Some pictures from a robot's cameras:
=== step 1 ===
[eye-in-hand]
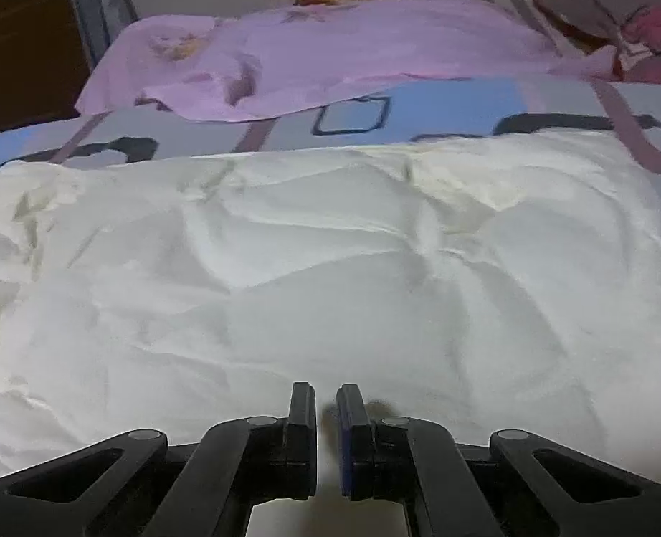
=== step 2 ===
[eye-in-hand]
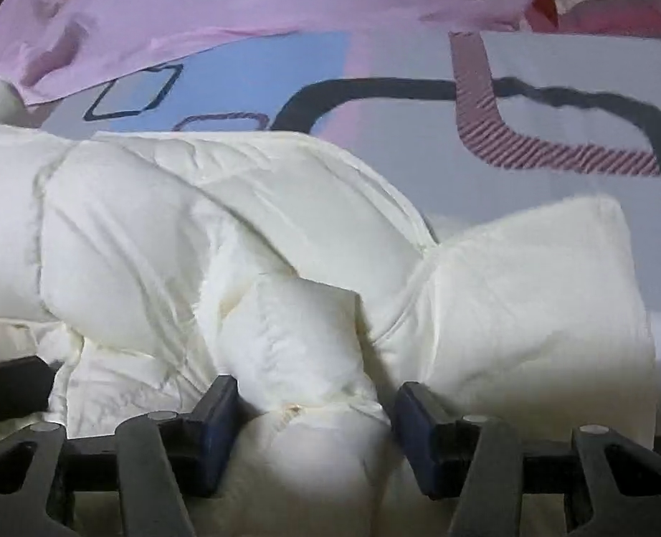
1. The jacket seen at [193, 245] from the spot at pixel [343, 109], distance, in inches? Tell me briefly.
Close to 6.5 inches.
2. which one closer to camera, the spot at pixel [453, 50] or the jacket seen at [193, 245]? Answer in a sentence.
The jacket seen at [193, 245] is nearer.
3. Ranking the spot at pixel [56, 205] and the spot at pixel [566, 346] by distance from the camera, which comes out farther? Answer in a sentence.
That's the spot at pixel [56, 205].
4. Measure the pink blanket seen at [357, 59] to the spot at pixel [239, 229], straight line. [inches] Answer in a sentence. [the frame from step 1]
That's roughly 18.5 inches.
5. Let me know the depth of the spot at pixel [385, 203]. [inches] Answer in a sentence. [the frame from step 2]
The spot at pixel [385, 203] sits about 6.0 inches away.
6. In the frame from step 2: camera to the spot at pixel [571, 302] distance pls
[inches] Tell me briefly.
4.9 inches from the camera.
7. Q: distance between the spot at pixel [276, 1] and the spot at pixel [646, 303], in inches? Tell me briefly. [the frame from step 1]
About 70.1 inches apart.
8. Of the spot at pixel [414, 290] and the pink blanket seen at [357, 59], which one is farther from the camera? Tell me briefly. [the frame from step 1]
the pink blanket seen at [357, 59]
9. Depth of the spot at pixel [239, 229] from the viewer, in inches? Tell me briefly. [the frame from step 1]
9.8 inches.
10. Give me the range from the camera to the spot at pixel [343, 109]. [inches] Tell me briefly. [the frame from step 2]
Close to 11.1 inches.
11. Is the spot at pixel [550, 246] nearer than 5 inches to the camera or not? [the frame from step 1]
No.
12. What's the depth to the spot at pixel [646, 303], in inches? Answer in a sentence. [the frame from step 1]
It's about 7.3 inches away.
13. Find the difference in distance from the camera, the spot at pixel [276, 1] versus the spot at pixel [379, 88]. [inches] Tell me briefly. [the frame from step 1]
Roughly 45.6 inches farther from the camera.
